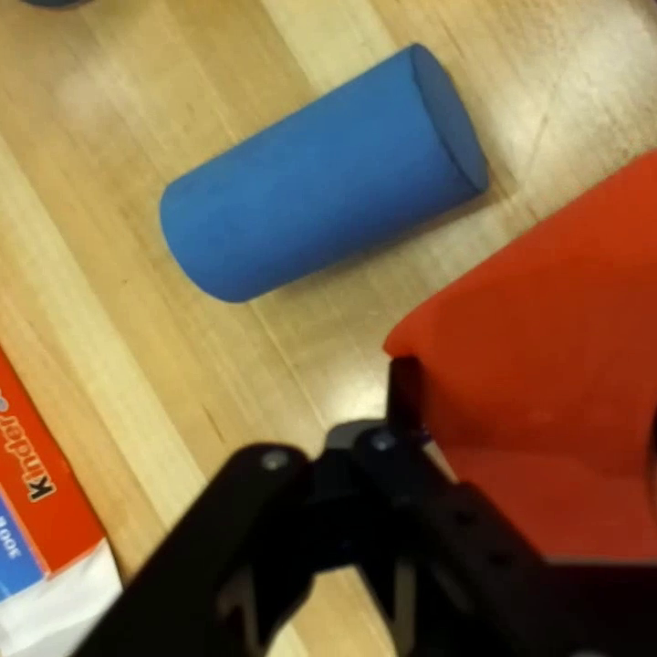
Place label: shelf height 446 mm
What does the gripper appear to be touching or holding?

A red object

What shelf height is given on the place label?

446 mm

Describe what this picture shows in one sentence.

A black gripper is at the edge of a red object on a wooden surface, with a blue cylinder and part of a red, white and blue Kinder package nearby.

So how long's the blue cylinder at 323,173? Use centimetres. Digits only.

8.2

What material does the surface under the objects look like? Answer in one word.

Wood

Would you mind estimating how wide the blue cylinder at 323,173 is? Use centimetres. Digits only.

3.8

